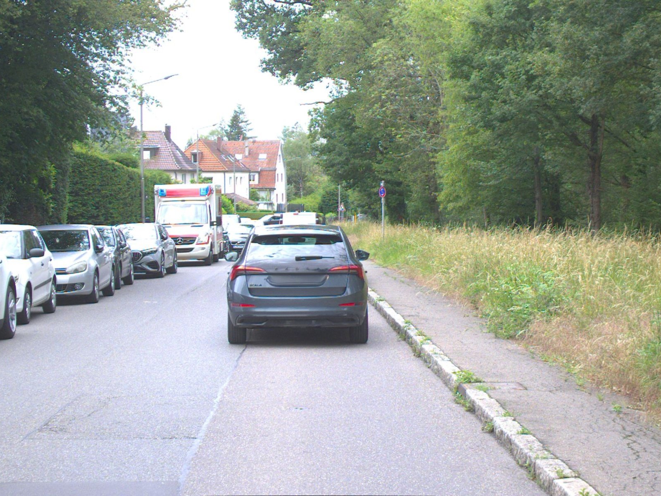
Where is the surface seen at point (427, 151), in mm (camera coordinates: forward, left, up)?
(64176, -4381, 4351)

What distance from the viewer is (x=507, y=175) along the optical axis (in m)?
47.5

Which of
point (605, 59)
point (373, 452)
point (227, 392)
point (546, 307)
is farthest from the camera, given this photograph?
point (605, 59)

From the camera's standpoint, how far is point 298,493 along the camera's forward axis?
310 inches

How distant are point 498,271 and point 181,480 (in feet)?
47.0

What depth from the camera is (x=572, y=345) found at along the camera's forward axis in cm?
1407

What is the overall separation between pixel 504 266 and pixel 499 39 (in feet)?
43.6

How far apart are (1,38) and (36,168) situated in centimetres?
762

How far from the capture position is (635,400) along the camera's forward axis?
11448 mm

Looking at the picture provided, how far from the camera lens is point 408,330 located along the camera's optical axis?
19285 millimetres

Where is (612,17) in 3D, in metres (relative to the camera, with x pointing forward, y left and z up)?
(22.70, -4.50, 3.67)

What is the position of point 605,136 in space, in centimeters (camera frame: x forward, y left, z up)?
(3298, -640, 258)

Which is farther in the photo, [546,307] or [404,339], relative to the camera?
[404,339]

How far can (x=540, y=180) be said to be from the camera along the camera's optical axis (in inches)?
1823

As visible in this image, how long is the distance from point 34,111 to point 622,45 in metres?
14.4

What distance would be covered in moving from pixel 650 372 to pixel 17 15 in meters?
17.7

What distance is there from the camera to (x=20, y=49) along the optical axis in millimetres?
30780

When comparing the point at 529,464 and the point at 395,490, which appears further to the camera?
the point at 529,464

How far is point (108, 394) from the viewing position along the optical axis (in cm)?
1245

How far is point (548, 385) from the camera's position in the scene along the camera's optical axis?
40.0 ft

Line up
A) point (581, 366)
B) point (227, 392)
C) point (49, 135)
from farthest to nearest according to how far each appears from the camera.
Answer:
point (49, 135)
point (581, 366)
point (227, 392)

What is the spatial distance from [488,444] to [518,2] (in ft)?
78.4

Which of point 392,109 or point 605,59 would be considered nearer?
point 605,59
